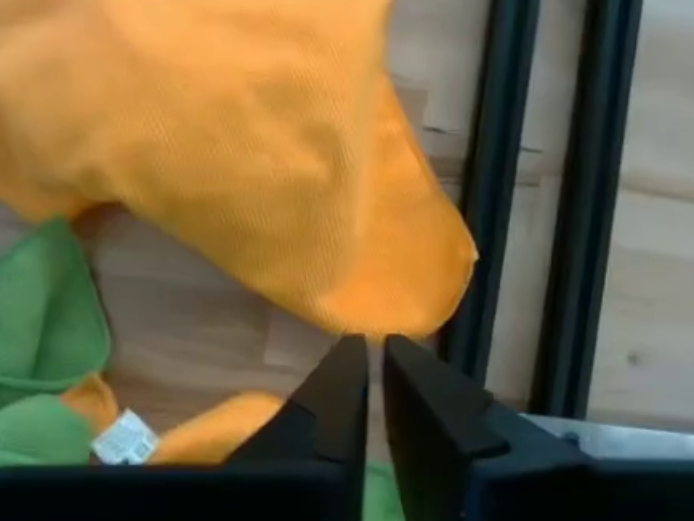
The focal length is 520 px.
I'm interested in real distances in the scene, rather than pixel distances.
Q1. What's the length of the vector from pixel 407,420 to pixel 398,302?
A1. 6.6 inches

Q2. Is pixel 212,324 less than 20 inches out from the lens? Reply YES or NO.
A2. YES

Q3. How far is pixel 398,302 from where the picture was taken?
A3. It's about 9.9 inches away.

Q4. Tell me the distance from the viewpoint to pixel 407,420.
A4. About 3.4 inches.

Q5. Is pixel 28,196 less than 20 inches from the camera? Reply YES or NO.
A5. YES

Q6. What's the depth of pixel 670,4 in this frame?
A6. Somewhere near 11.3 inches.

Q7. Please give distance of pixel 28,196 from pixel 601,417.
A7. approx 11.9 inches

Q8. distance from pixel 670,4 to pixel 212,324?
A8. Roughly 11.7 inches.

